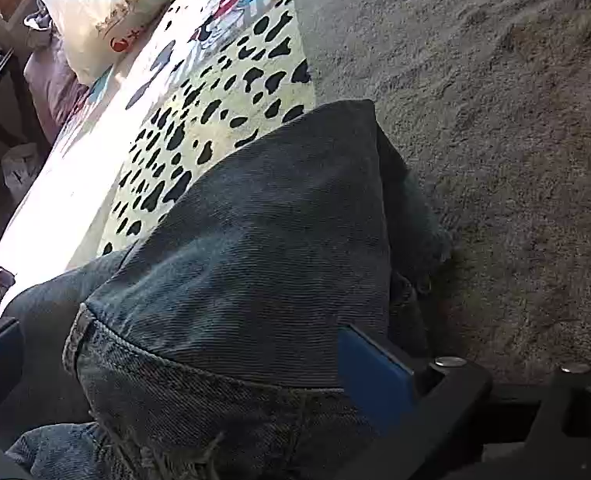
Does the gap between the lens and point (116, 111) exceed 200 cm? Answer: no
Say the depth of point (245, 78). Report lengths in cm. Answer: 56.9 cm
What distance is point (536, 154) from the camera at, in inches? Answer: 10.5 in
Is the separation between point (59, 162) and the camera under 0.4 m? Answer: no
